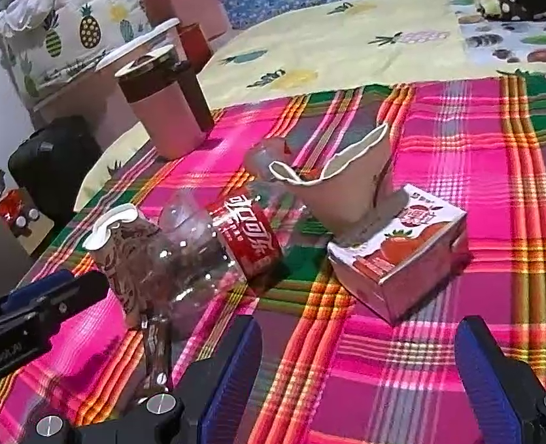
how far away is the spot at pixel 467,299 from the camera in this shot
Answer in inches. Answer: 8.2 in
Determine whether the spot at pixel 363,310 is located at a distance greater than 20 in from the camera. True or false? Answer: false
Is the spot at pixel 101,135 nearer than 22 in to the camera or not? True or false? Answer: false
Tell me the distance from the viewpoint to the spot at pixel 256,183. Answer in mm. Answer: 394 mm
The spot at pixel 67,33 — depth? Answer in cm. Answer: 98.9 cm
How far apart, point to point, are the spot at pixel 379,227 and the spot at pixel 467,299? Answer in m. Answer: 0.068 m
